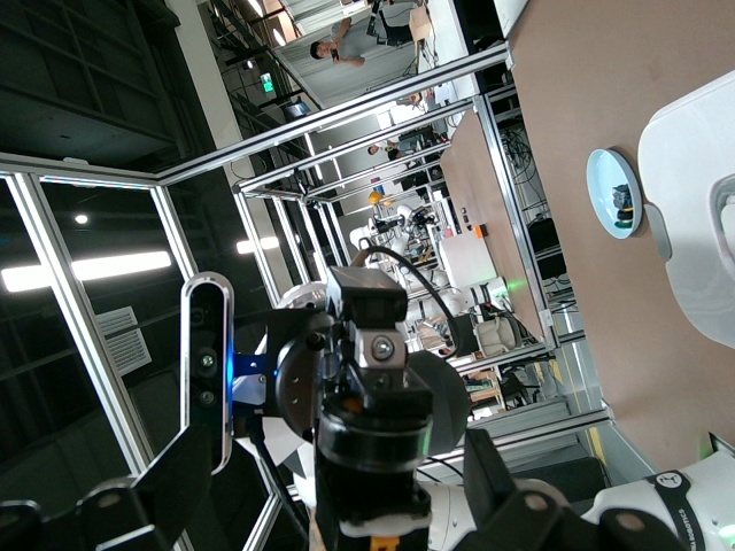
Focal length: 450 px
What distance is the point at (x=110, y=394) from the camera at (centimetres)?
Approximately 95.5 cm.
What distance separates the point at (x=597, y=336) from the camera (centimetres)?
About 127.4 cm.
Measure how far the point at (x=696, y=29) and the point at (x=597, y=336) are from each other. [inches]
I get 35.8 in.
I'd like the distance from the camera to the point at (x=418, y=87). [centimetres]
The point at (x=418, y=87) sits about 131.7 cm away.
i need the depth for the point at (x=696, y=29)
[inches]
Roughly 21.3 in.
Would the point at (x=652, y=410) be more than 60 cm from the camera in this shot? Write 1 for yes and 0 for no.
1
